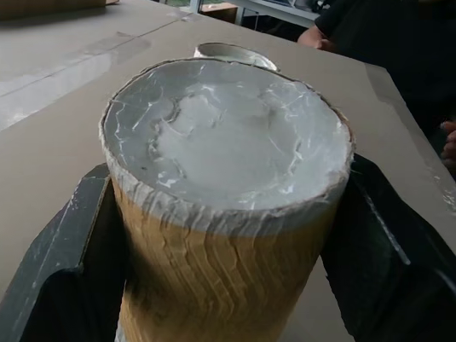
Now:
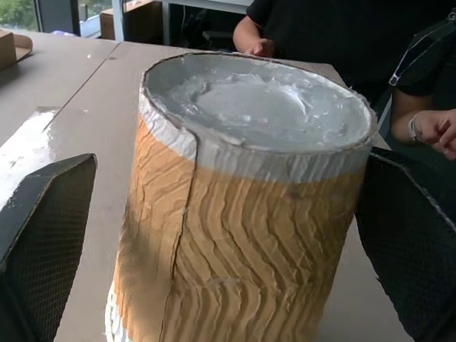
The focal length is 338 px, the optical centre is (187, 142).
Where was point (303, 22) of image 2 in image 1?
[369, 37]
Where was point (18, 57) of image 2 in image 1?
[107, 2]
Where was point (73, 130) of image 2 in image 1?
[142, 49]
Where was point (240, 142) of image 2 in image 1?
moved
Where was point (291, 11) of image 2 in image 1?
[358, 25]
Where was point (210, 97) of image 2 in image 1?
moved
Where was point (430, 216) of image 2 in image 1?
on the gripper
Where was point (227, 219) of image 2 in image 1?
moved
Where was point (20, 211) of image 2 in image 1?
on the gripper
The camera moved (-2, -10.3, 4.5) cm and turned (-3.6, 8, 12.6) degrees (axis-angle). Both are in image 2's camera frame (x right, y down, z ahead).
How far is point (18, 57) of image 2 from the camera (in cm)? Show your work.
Same point in image 1: (107, 2)
Lens distortion: small
Corrected for the turn = (107, 2) rotated by (3.6, -8, -12.6) degrees = (18, -3)
Shift in y = -3 − 57 = -60 px
Pixels from centre = -3 − 142 = -145 px
Depth = (focal length × move down − pixels from centre × move ahead) ÷ shift = (338 × (-10.3) − (-145) × 4.5) ÷ (-60) = (-3481.4 − (-652.5)) ÷ (-60) = -2828.9 ÷ (-60) = 47.1 cm
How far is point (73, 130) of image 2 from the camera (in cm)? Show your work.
Same point in image 1: (142, 49)
Lens distortion: small
Corrected for the turn = (142, 49) rotated by (3.6, -8, -12.6) degrees = (69, 40)
Shift in y = 40 − 130 = -90 px
Pixels from centre = 40 − 142 = -102 px
Depth = (focal length × move down − pixels from centre × move ahead) ÷ shift = (338 × (-10.3) − (-102) × 4.5) ÷ (-90) = (-3481.4 − (-459)) ÷ (-90) = -3022.4 ÷ (-90) = 33.6 cm
